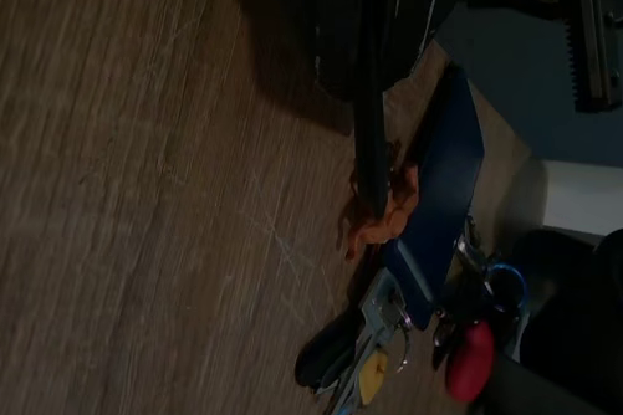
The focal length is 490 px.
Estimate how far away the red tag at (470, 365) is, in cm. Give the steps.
Physical size ≈ 4.3 cm
Opposite edges: (452, 396), (491, 331)
Size in pixels = √((491 - 452)² + (396 - 331)²) = 76 px
Distance = focal length · physical size / size in pixels = 490 · 4.3 / 76 = 27.7 cm
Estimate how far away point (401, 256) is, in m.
0.188
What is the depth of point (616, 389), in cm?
27.2
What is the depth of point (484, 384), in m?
0.289
